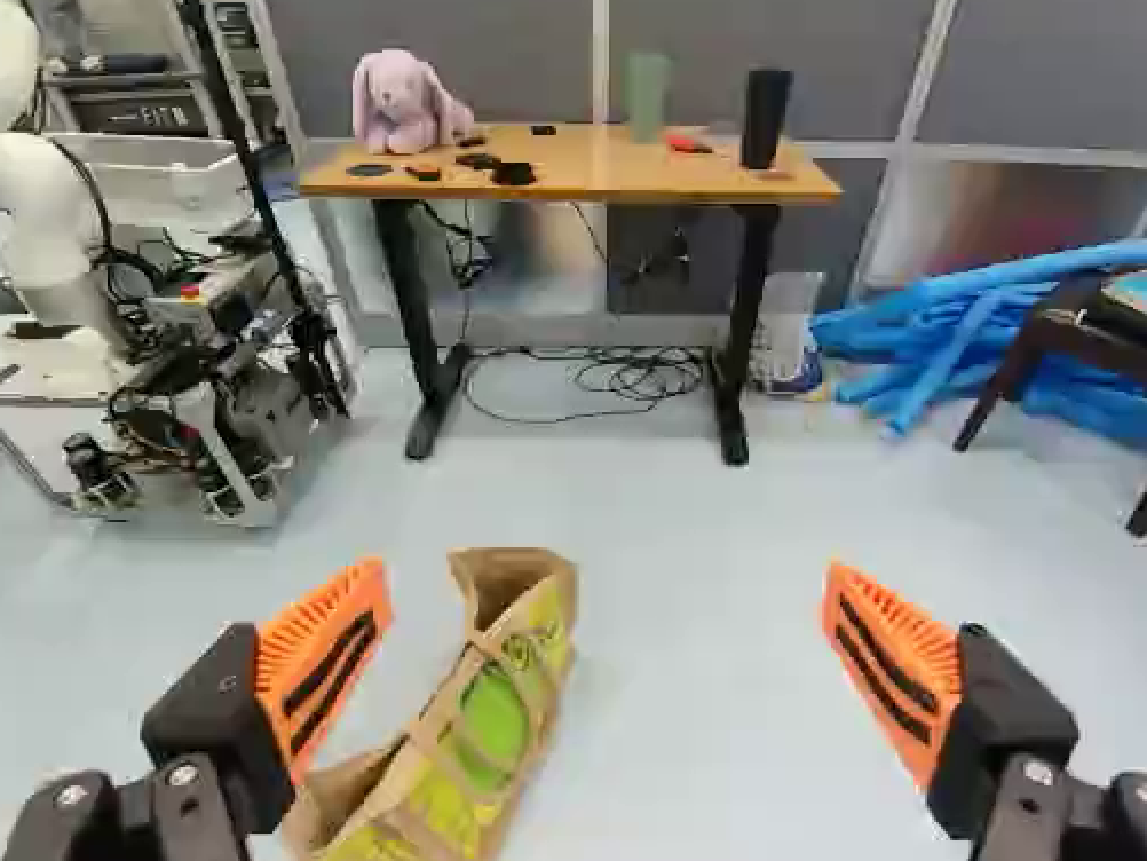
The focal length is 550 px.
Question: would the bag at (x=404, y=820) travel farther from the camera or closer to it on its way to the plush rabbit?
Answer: farther

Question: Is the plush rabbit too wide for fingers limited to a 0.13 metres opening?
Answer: yes

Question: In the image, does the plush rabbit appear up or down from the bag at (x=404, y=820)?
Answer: up

